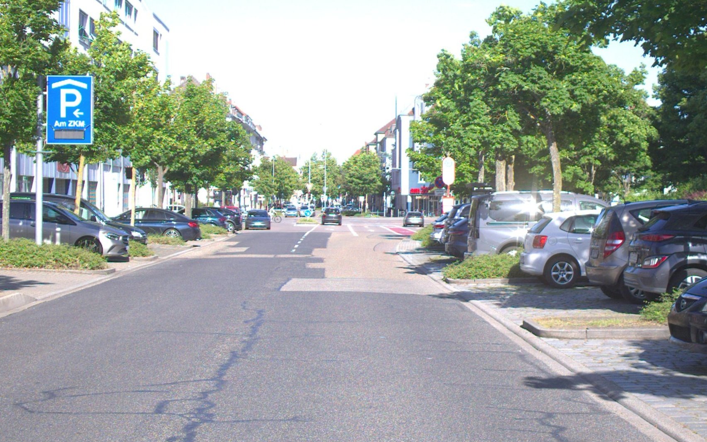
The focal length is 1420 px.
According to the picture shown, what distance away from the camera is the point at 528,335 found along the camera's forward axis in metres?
17.3

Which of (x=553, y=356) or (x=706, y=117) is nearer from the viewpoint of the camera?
(x=553, y=356)

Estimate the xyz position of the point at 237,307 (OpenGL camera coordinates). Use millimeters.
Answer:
(-1694, -1255, -20782)

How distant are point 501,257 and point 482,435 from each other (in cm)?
2017

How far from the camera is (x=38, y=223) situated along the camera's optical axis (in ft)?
121

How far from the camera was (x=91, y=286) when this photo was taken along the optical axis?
27003 millimetres

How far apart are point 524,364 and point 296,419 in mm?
4632

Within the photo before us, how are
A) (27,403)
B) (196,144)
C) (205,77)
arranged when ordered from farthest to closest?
1. (205,77)
2. (196,144)
3. (27,403)

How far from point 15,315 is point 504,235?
43.7 ft

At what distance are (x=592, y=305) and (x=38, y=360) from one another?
1093 cm

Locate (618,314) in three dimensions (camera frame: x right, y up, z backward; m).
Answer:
(3.75, -1.32, -20.11)

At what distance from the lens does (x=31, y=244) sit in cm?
3146

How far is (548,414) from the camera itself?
34.8 feet

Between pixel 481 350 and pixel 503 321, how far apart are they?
4.03 metres

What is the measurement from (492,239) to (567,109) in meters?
3.68

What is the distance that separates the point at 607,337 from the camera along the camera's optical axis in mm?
16119

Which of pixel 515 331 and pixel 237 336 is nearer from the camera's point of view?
pixel 237 336

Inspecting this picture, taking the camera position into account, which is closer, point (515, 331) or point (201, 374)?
point (201, 374)

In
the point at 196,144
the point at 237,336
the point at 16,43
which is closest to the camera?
the point at 237,336

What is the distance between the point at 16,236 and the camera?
121 feet

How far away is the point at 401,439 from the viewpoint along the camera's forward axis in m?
9.23

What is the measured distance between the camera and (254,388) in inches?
459

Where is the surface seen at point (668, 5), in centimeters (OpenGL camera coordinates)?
(361, 246, -1626)
